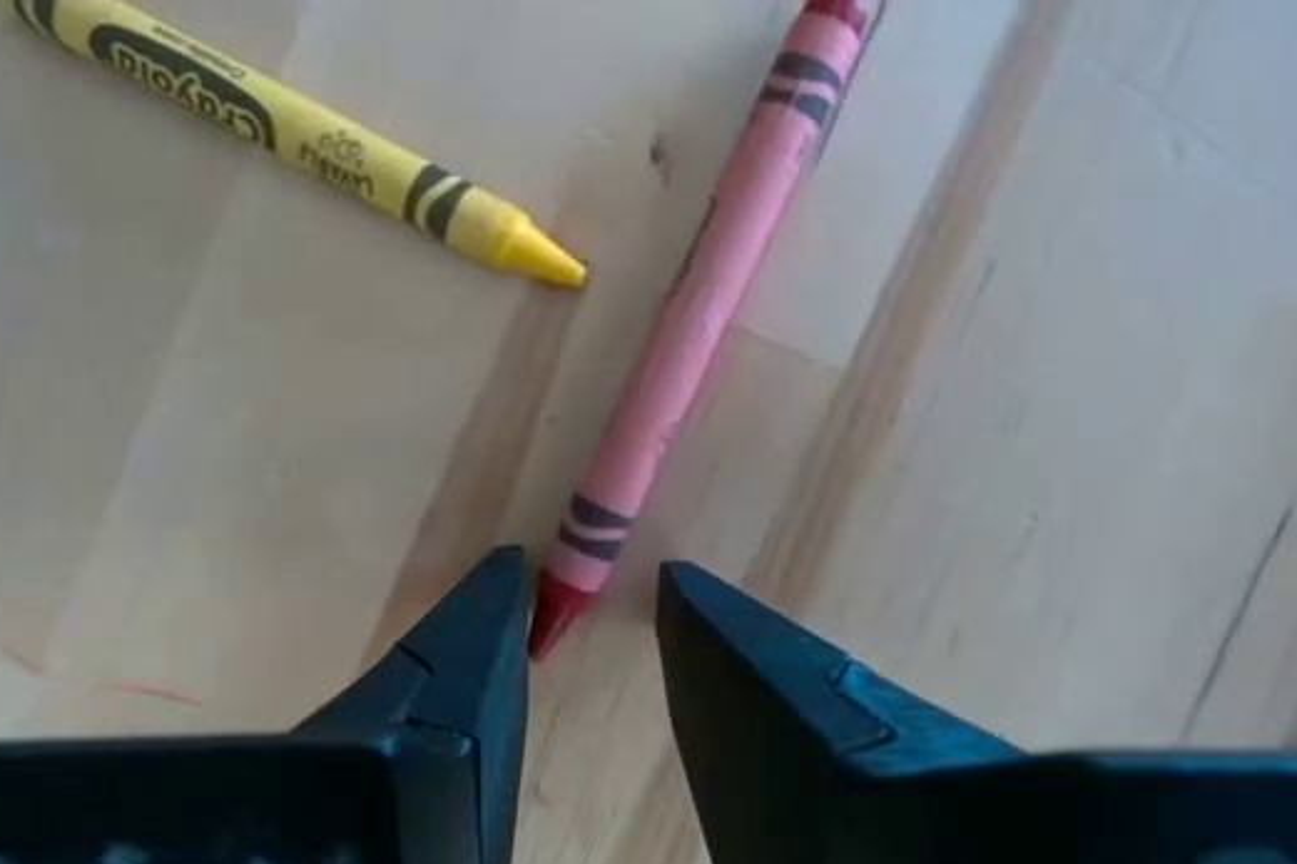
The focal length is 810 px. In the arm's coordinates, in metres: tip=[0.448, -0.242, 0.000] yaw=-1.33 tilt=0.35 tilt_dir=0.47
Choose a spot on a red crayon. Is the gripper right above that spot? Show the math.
Red crayon: pixel (695, 324)
Spot straight below the gripper: (610, 587)
Error right in the image ≈ 0.011 m
Error up in the image ≈ 0.034 m
Image right, in the arm's axes = (cos(yaw), sin(yaw)) = (cos(-1.33), sin(-1.33)) = (0.238, -0.971)
Image up, in the arm's axes = (-sin(yaw), cos(yaw)) = (0.971, 0.238)
Move = error right * image right + error up * image up = 0.011 * (0.238, -0.971) + 0.034 * (0.971, 0.238) = (0.036, -0.003) m
Target = tip + move = (0.448, -0.242) + (0.036, -0.003) = (0.484, -0.245) m
Length of the move = sqrt(0.036^2 + (-0.003)^2) = 0.036 m
Lined up (within 0.02 m)? 0.036 >= 0.02, so no
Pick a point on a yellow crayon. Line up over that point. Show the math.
Yellow crayon: pixel (294, 138)
Spot straight below the gripper: (610, 587)
Error right in the image ≈ -0.043 m
Error up in the image ≈ 0.060 m
Image right, in the arm's axes = (cos(yaw), sin(yaw)) = (cos(-1.33), sin(-1.33)) = (0.238, -0.971)
Image up, in the arm's axes = (-sin(yaw), cos(yaw)) = (0.971, 0.238)
Move = error right * image right + error up * image up = -0.043 * (0.238, -0.971) + 0.060 * (0.971, 0.238) = (0.048, 0.056) m
Target = tip + move = (0.448, -0.242) + (0.048, 0.056) = (0.496, -0.186) m
Length of the move = sqrt(0.048^2 + 0.056^2) = 0.074 m
Lined up before the move (within 0.02 m)? 0.074 >= 0.02, so no
